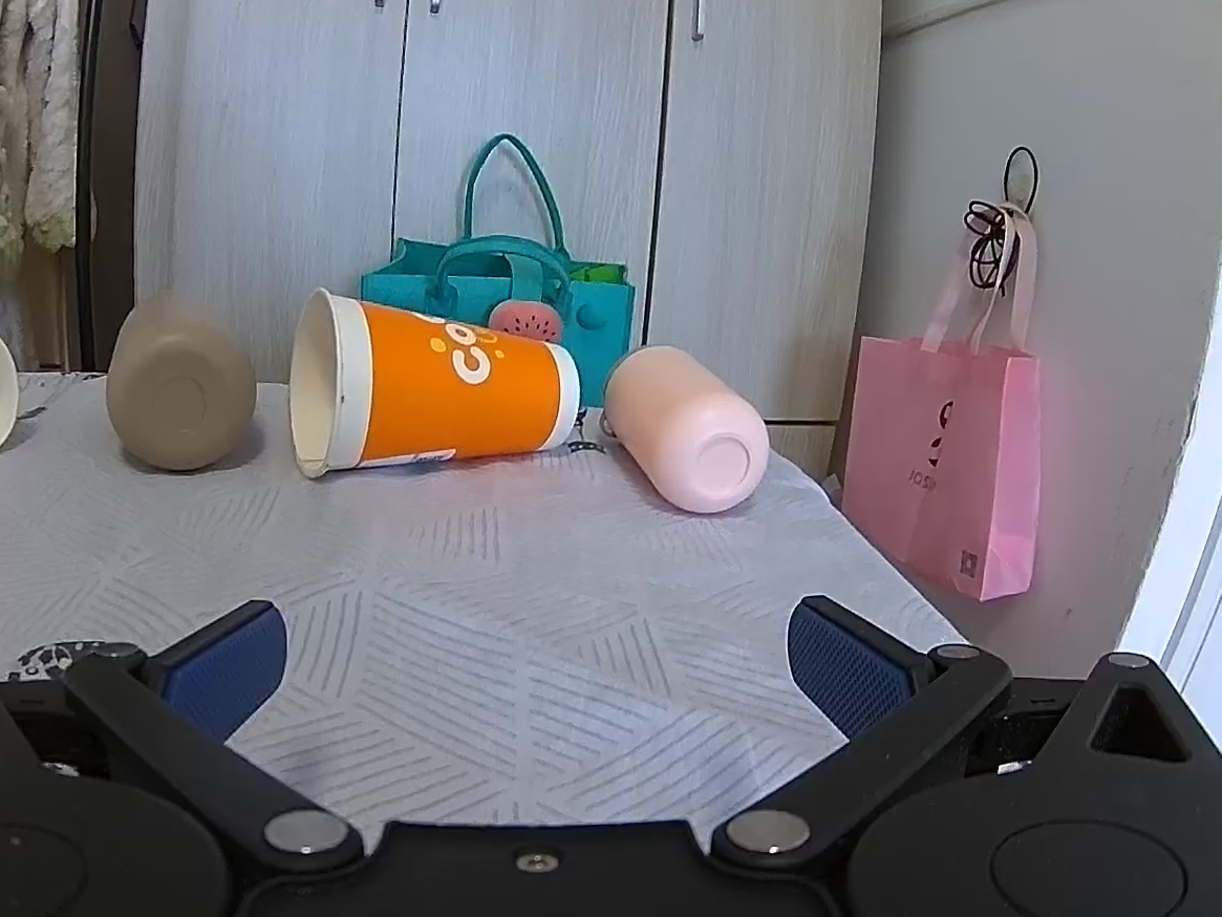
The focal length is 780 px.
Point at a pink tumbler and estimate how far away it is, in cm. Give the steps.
Location: (687, 428)
Endpoints: (642, 472), (727, 386)
Apparent size = sqrt((727 - 642)**2 + (472 - 386)**2) = 121 px
Real size ~ 5.6 cm
Depth = focal length * real size / apparent size = 780 * 5.6 / 121 = 36.1 cm
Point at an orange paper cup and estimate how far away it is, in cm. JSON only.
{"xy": [435, 383], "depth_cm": 35.3}
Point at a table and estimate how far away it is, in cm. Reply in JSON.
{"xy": [472, 591], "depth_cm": 27.3}
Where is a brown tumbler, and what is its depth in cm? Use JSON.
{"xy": [180, 399], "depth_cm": 32.9}
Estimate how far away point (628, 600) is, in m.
0.28
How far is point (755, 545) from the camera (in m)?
0.33
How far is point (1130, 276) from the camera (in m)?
0.58
